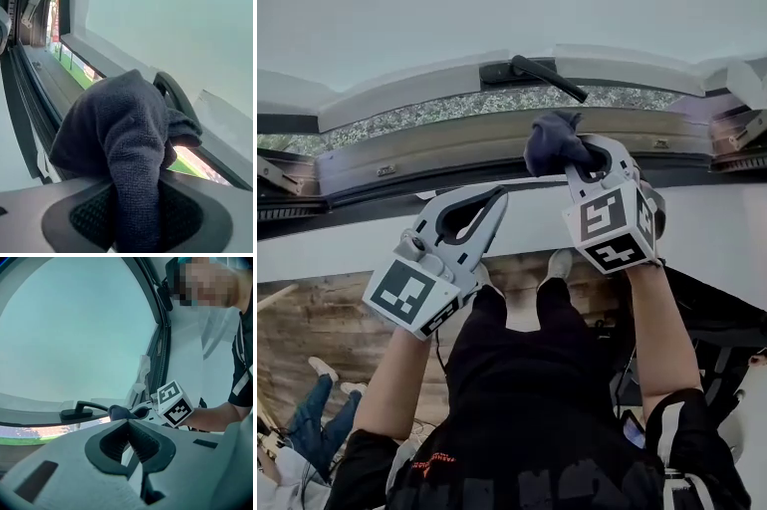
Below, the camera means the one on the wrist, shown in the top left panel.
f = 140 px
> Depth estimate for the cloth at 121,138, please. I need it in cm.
8.7 centimeters
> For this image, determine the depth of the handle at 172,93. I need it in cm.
17.1 centimeters
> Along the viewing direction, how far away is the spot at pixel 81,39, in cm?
38.0 centimeters
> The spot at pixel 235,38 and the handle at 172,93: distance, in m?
0.110 meters
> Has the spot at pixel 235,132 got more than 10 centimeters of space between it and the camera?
yep
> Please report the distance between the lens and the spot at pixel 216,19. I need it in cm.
13.3 centimeters
